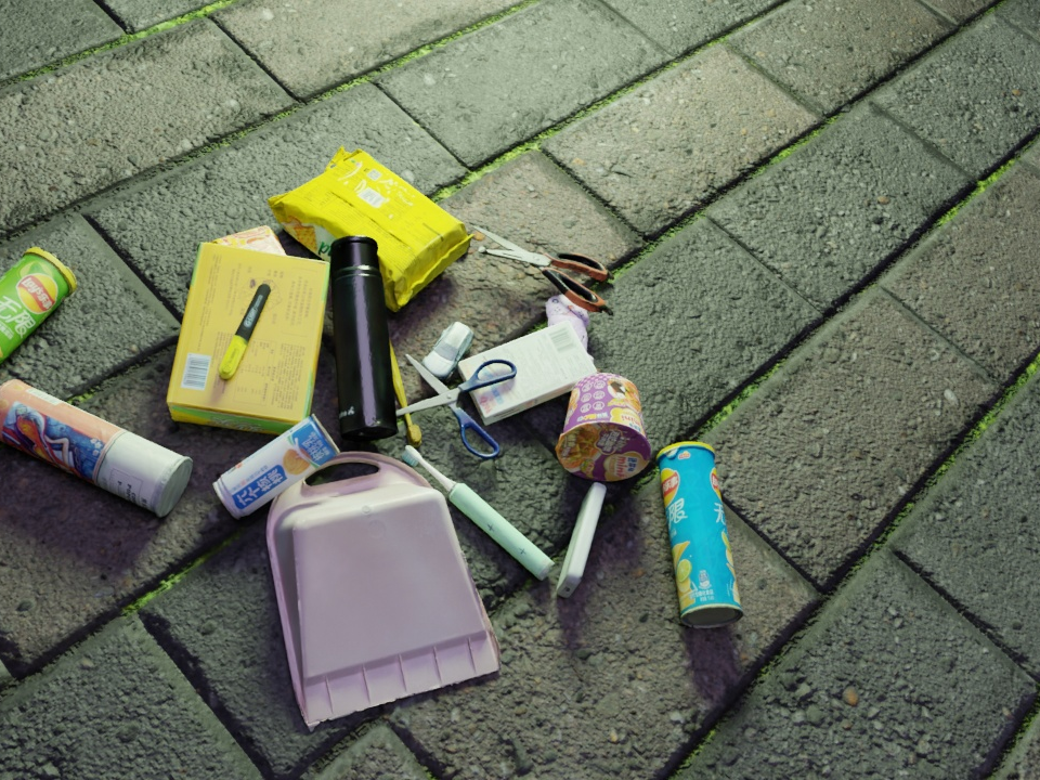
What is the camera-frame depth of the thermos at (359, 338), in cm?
120.2
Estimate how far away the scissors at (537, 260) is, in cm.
134.7
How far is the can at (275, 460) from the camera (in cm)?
109.7
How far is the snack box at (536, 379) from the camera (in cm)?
125.3
